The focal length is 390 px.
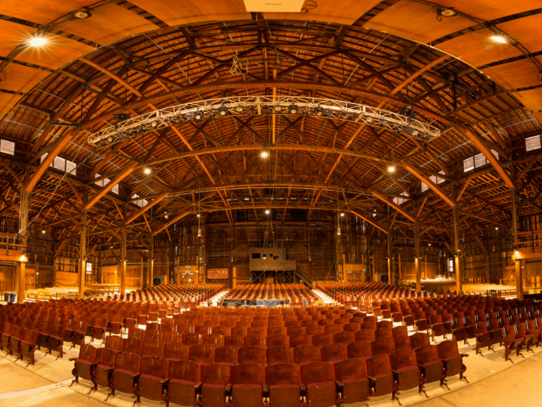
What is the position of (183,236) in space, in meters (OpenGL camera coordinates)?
(-9.97, -3.77, -44.96)

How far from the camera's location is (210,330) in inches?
431

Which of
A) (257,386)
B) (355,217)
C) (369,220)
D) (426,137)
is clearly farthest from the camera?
(355,217)

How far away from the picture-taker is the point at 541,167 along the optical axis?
23770 mm

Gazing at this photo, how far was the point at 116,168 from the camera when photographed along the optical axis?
28.3m

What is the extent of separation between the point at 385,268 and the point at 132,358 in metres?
43.4

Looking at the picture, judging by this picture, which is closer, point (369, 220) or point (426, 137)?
point (426, 137)

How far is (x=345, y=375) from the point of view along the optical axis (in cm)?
686

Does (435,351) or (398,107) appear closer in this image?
(435,351)

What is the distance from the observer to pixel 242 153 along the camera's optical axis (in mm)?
30085

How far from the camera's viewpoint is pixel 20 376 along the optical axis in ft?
28.0

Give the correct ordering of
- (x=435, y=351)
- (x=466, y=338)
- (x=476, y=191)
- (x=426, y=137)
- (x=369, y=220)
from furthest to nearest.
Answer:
(x=369, y=220)
(x=476, y=191)
(x=426, y=137)
(x=466, y=338)
(x=435, y=351)

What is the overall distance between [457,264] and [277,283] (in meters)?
19.3

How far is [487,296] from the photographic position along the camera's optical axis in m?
19.7

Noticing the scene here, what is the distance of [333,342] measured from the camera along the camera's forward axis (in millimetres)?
9404

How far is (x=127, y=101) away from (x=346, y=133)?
45.8 ft

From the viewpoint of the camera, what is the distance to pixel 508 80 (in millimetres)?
9970

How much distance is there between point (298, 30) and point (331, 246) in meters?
31.6

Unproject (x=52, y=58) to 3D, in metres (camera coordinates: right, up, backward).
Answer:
(-4.96, 3.28, -8.93)

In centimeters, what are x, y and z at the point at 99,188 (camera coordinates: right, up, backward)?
(-1256, 109, -2873)

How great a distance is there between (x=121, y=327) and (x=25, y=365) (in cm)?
395

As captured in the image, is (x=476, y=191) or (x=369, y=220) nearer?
(x=476, y=191)

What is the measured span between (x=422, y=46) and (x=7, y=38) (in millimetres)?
13638
